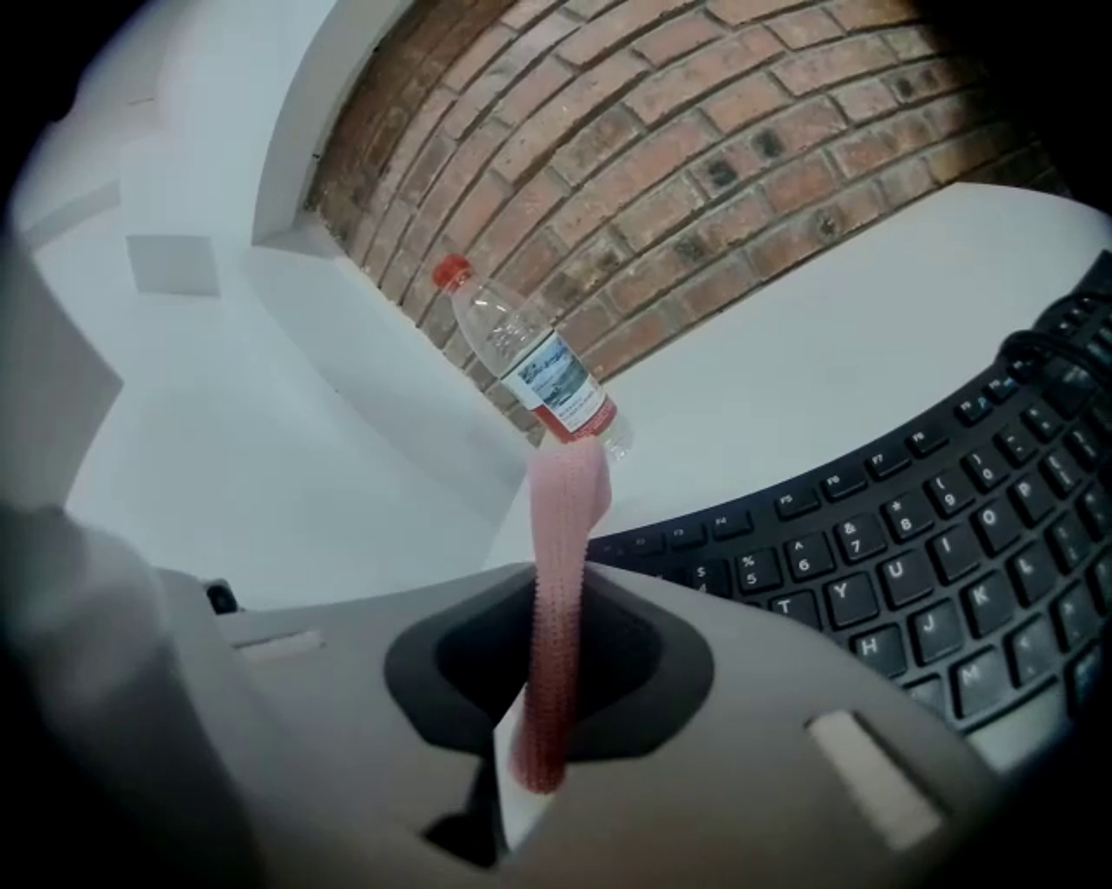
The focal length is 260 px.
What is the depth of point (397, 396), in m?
0.40
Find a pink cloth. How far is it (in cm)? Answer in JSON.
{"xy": [569, 480], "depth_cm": 9.9}
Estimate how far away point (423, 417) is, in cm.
42.1
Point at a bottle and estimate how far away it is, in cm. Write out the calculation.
Location: (508, 329)
Edges: (501, 381), (560, 337)
Apparent span = sqrt((560 - 501)^2 + (381 - 337)^2) = 74 px
Real span: about 5.9 cm
Depth = focal length * real span / apparent span = 260 * 5.9 / 74 = 20.7 cm
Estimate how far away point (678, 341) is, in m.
0.34
